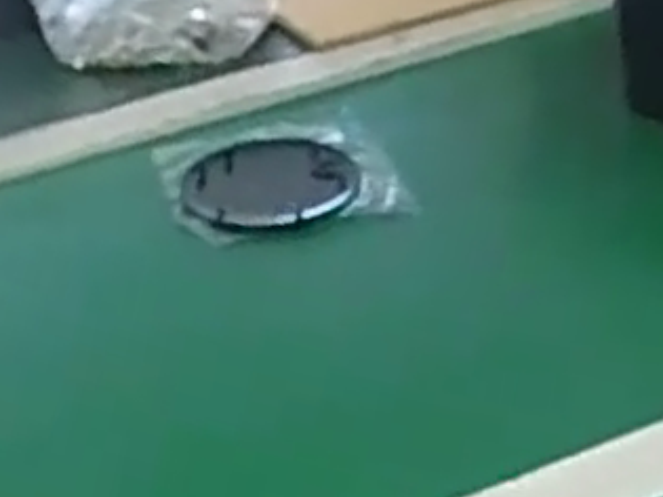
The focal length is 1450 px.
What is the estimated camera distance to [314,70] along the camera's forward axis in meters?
0.94

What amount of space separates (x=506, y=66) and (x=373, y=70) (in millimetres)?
84

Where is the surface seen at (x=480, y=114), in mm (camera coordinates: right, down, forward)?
(90, -81, 902)

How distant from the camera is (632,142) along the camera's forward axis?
0.90m

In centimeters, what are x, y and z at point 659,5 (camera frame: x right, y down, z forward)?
(18.7, -13.9, 86.5)

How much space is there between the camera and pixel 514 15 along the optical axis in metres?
1.01

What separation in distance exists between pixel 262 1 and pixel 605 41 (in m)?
0.26

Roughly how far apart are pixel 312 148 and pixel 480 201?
0.10 meters

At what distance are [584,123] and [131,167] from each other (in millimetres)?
273

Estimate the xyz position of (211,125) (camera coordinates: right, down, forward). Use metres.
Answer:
(-0.075, -0.077, 0.905)

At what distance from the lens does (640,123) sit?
0.90 m

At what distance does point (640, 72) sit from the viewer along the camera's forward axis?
2.919 feet

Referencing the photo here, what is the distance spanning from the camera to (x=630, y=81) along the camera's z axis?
0.90 metres

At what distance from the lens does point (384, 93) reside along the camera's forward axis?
91.3cm

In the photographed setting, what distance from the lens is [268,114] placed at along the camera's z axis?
35.83 inches

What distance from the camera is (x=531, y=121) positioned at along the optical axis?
89.2 centimetres

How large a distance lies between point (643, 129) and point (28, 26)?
1.361 feet
